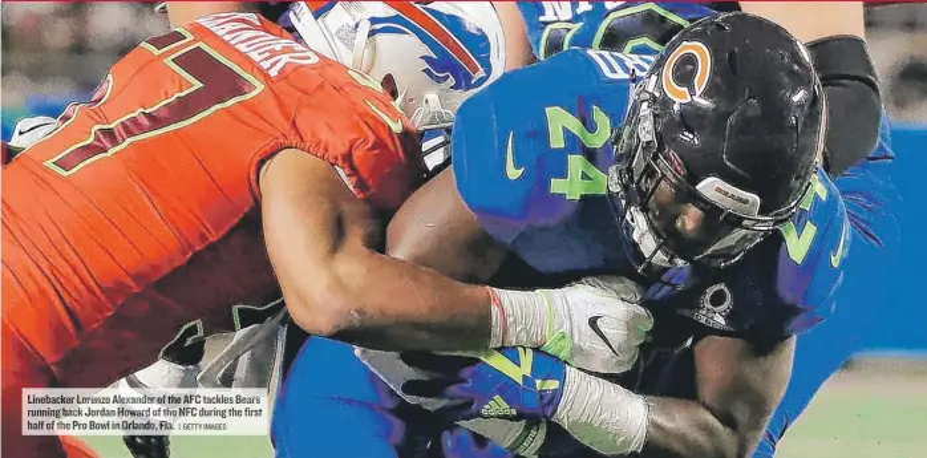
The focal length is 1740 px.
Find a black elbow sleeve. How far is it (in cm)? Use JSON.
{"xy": [847, 100], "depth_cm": 225.5}
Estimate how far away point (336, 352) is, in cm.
228.2
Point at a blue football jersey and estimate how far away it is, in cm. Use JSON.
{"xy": [574, 217], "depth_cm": 211.3}
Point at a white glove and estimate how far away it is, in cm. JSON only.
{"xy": [577, 323], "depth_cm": 213.7}
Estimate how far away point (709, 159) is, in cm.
196.4
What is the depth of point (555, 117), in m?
2.058
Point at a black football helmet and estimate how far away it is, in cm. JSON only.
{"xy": [717, 142], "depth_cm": 195.8}
